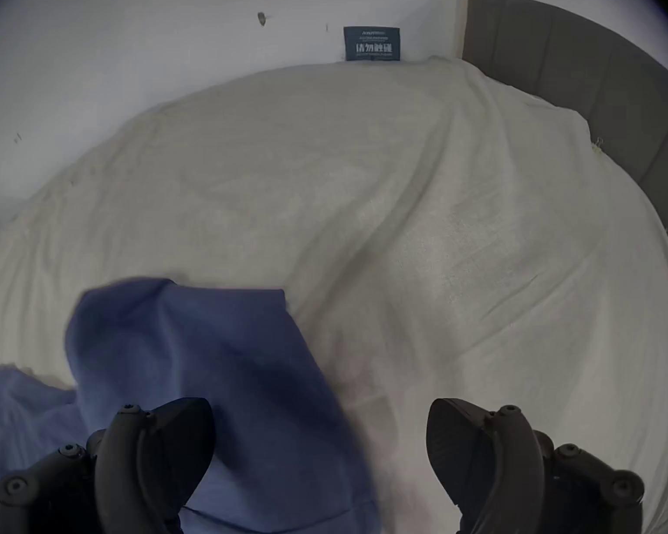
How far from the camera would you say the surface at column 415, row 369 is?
about 11.3 cm

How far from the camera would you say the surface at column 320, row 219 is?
about 16.7 cm

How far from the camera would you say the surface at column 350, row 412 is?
about 10.3 cm

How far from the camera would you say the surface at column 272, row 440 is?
about 9.0 cm

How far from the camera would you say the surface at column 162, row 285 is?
about 13.5 cm

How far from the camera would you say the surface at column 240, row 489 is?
about 7.6 cm

